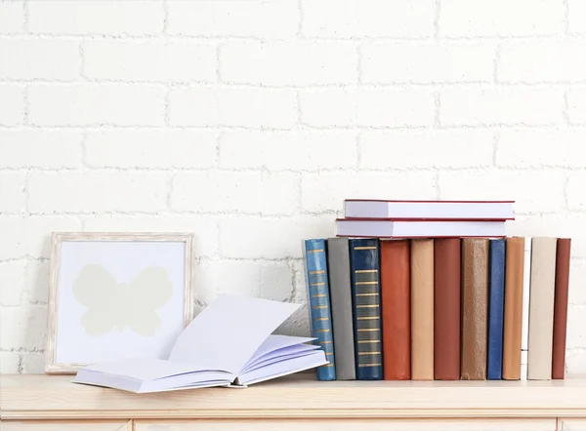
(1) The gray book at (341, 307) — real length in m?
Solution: Roughly 0.20 m.
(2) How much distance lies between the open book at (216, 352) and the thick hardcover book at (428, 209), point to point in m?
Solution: About 0.36 m.
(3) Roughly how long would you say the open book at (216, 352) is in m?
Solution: It's about 0.34 m long.
